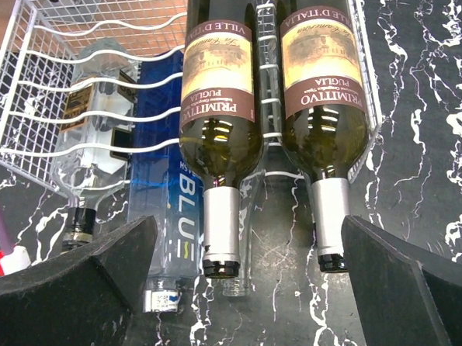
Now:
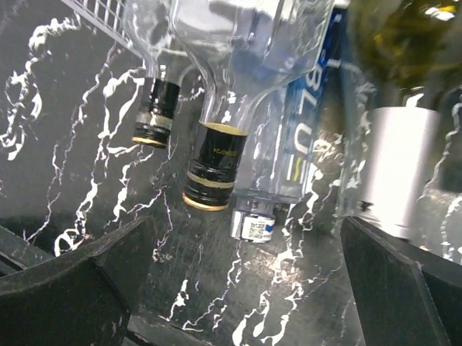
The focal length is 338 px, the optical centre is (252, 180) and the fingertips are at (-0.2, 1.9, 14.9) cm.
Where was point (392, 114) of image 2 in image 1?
[211, 192]
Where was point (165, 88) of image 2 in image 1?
[84, 212]
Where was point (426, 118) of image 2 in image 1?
[229, 191]
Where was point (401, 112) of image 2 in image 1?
[215, 190]
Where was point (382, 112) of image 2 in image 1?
[207, 192]
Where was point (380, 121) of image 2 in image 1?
[207, 197]
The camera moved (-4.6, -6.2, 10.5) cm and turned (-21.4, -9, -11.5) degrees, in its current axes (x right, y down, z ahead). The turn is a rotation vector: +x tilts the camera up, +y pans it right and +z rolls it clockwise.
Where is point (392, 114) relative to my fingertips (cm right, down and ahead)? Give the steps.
In image 1: (211, 192)
Lens distortion: small
With the camera's turn undone = (211, 192) rotated by (21.4, 9, 11.5) degrees = (275, 59)
Shift in x = 275 - 392 = -117 px
Pixels from centre = 275 - 252 = 23 px
Depth = (focal length * move right - pixels from centre * move ahead) / shift = (338 * (-4.6) - 23 * 10.5) / (-117) = (-1554.8 - 241.5) / (-117) = -1796.3 / (-117) = 15.4 cm
Right of the camera = (x - centre x) * depth / focal length = (392 - 252) * 15.4 / 338 = 6.4 cm
Down from the camera = (y - centre y) * depth / focal length = (114 - 180) * 15.4 / 338 = -3.0 cm
From the fingertips = (right, down, depth) - fingertips = (6.4, -3.0, 15.4) - (-0.2, 1.9, 14.9) = (6.6, -4.9, 0.5) cm
Between the fingers? no
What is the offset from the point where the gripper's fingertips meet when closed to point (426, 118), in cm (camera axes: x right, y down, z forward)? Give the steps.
In image 1: (229, 191)
Lens distortion: small
With the camera's turn undone = (229, 191) rotated by (21.4, 9, 11.5) degrees = (294, 61)
Shift in x = 294 - 426 = -132 px
Pixels from centre = 294 - 252 = 42 px
Depth = (focal length * move right - pixels from centre * move ahead) / shift = (338 * (-4.6) - 42 * 10.5) / (-132) = (-1554.8 - 441) / (-132) = -1995.8 / (-132) = 15.1 cm
Right of the camera = (x - centre x) * depth / focal length = (426 - 252) * 15.1 / 338 = 7.8 cm
Down from the camera = (y - centre y) * depth / focal length = (118 - 180) * 15.1 / 338 = -2.8 cm
From the fingertips = (right, down, depth) - fingertips = (7.8, -2.8, 15.1) - (-0.2, 1.9, 14.9) = (8.0, -4.7, 0.2) cm
Between the fingers? no
